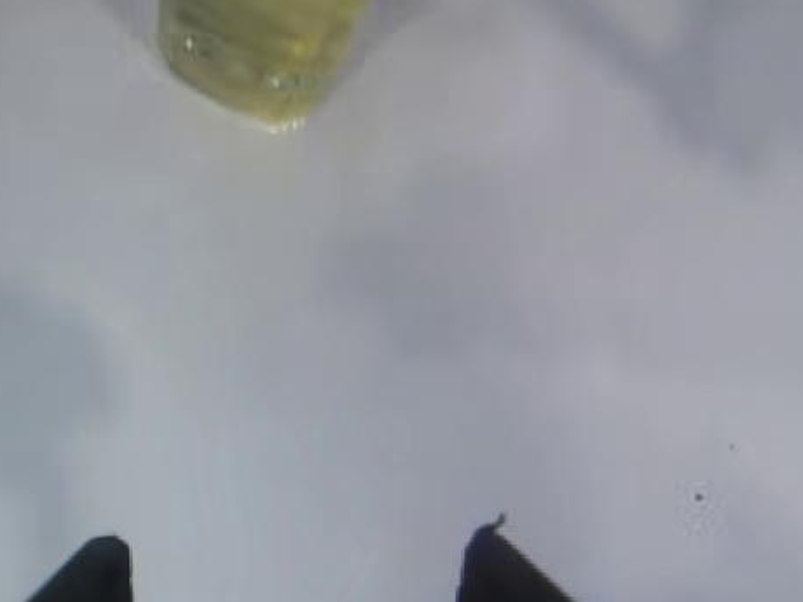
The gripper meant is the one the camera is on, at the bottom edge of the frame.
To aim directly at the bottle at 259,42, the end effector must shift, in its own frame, up.
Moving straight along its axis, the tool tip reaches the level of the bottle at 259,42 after 6.7 inches.
